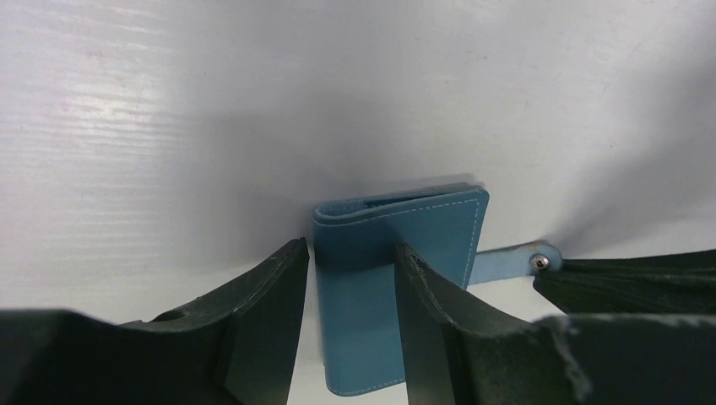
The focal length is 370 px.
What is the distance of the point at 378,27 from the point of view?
11.7 centimetres

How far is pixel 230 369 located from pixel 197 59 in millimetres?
87

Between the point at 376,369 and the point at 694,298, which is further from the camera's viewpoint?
the point at 376,369

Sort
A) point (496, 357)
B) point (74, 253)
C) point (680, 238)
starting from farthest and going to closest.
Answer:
point (680, 238) → point (74, 253) → point (496, 357)

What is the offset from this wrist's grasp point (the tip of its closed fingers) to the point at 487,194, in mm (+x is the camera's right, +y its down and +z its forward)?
(62, -22, 17)

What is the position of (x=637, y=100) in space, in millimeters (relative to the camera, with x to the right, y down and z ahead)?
(127, -49, 168)

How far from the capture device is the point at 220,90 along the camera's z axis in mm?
113

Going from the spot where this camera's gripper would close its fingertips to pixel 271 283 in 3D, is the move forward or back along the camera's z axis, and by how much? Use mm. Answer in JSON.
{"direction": "back", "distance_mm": 53}

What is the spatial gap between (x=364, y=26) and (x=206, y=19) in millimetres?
47

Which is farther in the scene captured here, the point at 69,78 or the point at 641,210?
the point at 641,210

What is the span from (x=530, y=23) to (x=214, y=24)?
10.9cm

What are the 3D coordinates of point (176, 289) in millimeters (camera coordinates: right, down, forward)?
(-75, 34, 148)

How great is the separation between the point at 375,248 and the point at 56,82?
11.8 centimetres

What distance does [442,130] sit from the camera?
5.72 inches

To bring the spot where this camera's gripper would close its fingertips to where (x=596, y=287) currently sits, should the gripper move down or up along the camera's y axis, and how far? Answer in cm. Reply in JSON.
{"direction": "down", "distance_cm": 2.2}

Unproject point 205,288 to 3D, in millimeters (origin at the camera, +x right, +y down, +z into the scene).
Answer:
(-66, 34, 152)

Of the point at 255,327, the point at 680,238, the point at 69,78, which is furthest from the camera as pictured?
the point at 680,238

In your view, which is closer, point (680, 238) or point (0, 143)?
point (0, 143)

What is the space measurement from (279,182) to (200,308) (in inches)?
2.58

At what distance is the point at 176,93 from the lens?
0.110 metres

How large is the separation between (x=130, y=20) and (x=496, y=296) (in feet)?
0.702

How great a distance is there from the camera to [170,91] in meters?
0.109

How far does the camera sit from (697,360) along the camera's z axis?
0.102 ft

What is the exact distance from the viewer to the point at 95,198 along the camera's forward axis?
119 mm

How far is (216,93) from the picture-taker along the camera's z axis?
0.372 feet

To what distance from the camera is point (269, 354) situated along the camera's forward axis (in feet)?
0.299

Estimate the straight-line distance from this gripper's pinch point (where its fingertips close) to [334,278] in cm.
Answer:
1.8
